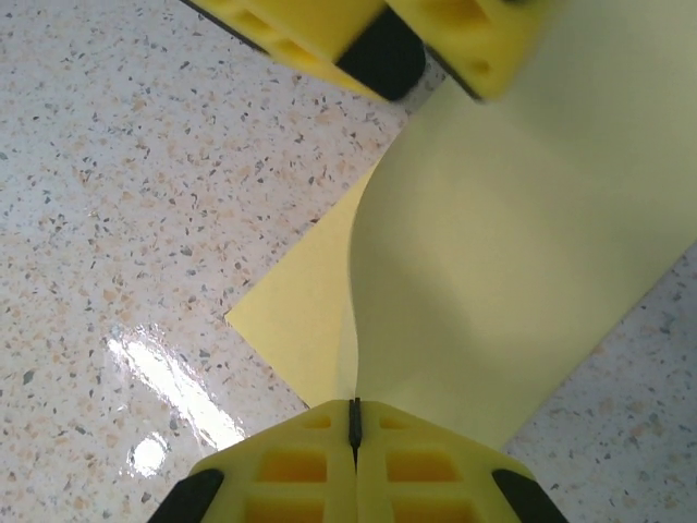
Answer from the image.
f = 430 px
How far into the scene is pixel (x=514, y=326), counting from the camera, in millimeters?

Approximately 138 mm

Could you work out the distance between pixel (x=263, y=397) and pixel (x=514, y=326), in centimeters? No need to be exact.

Approximately 9 cm

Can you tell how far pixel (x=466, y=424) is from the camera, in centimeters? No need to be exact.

Approximately 14 cm

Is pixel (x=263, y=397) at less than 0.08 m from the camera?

Nope

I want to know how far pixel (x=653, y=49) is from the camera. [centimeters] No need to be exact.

Approximately 15 cm

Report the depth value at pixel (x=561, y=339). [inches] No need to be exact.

Approximately 5 in

